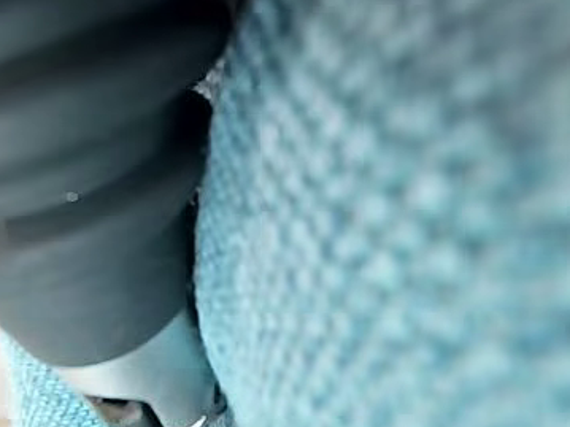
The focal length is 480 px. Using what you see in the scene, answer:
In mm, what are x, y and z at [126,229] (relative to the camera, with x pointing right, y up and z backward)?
(-22, -2, -64)

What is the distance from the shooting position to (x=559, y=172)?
1.75 inches

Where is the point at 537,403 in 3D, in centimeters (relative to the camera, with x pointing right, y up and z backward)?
(1.9, -1.4, -3.8)

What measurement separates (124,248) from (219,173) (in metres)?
0.02

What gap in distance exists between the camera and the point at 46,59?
43 millimetres

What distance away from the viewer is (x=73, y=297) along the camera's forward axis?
0.07 m

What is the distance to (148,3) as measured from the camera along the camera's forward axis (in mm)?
43

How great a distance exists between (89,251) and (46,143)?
21mm

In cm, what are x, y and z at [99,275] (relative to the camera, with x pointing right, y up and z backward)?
(-2.8, -0.9, -7.0)

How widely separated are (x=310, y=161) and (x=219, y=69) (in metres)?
0.02

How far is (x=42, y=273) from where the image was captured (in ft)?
0.22

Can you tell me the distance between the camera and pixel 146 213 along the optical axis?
0.06 meters

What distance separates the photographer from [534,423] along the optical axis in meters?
0.04

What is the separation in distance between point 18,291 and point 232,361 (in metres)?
0.03

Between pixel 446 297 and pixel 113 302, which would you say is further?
pixel 113 302

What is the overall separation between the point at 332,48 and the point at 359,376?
0.103 ft

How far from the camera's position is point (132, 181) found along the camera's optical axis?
58 mm

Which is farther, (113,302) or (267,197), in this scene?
(113,302)

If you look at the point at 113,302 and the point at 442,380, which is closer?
the point at 442,380

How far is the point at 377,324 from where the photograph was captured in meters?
0.05
